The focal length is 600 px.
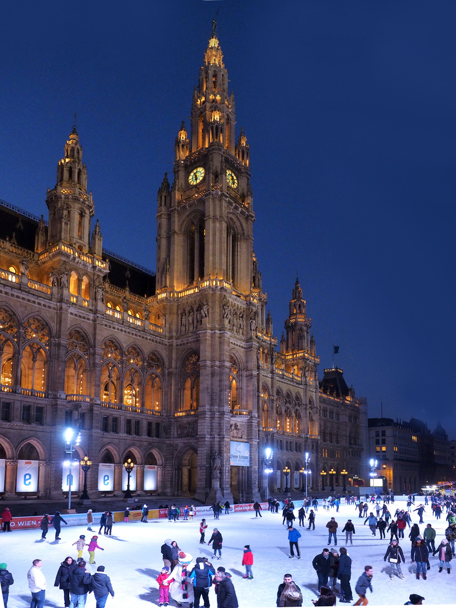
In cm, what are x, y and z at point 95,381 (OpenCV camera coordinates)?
(-1451, 851, 6556)

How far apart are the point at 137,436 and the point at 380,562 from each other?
154ft

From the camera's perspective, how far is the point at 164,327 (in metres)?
79.5

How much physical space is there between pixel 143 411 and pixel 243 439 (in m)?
13.7

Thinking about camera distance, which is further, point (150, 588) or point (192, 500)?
point (192, 500)

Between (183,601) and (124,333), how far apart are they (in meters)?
54.7

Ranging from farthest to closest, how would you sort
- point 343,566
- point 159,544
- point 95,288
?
point 95,288 > point 159,544 > point 343,566

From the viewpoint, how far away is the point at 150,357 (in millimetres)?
76438

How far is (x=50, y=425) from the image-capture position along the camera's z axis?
59.2 meters

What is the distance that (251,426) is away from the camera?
257 ft

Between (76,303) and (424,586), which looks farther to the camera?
(76,303)

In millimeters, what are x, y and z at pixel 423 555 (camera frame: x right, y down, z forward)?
(7674, 9888, 23469)

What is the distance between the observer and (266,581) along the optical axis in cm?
2256

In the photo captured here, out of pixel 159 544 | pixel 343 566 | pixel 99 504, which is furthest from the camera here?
pixel 99 504

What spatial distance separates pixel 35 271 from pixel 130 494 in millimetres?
27197

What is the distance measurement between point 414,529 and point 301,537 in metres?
11.5

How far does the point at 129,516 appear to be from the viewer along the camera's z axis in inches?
1841

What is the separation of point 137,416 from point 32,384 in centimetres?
1581

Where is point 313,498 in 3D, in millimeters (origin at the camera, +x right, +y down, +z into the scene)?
(10424, 23617, 72438)

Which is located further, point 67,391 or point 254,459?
point 254,459

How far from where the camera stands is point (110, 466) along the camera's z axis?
66.3m

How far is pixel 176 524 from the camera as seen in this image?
149 feet

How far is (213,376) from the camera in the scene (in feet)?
243
